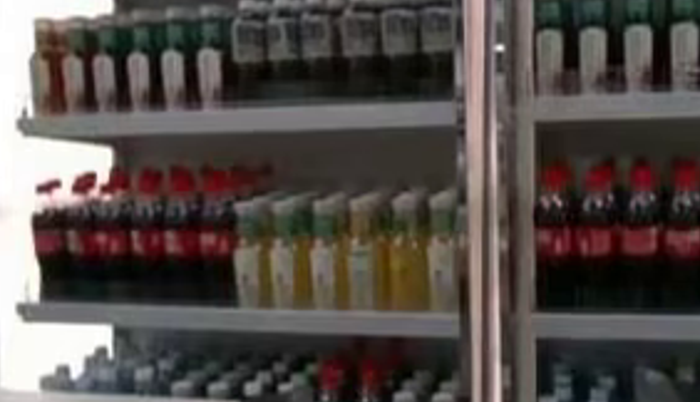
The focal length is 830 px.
the point at <137, 184> distance to camera: 1.7 m
the point at <11, 31> depth value: 2.4 m
the point at <654, 140> / the point at <520, 366> distance: 0.5 m
depth at the point at <520, 366>: 1.3 m
